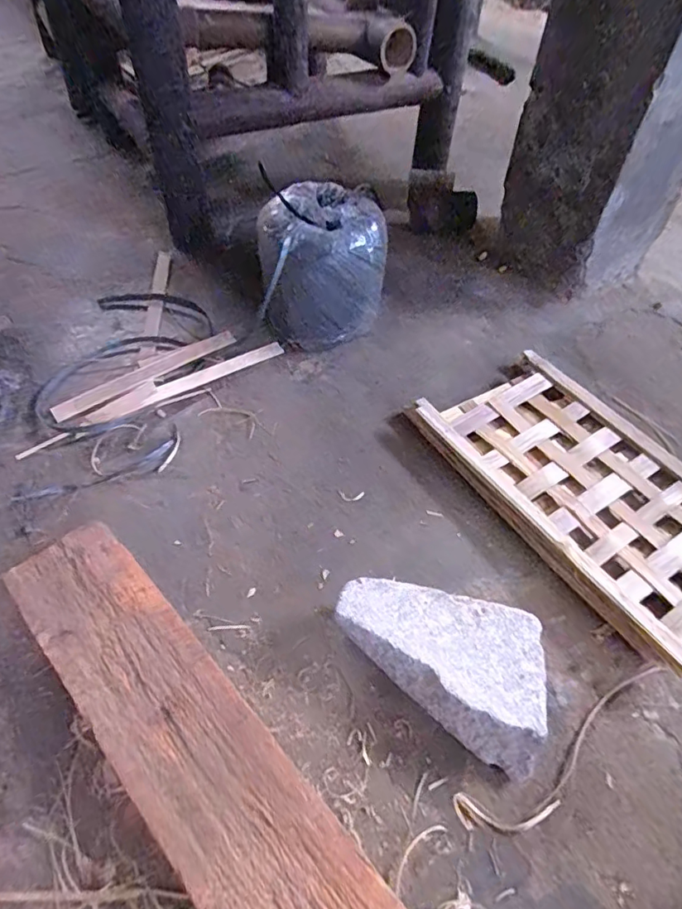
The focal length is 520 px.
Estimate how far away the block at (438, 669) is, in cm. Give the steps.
Edges: (342, 588), (535, 762)
Real size ≈ 25.1 cm
Size in the image = √((535 − 342)² + (762 − 588)²) = 260 px
Distance from the camera = focal length × real size ÷ size in the image = 520 × 25.1 ÷ 260 = 50.2 cm
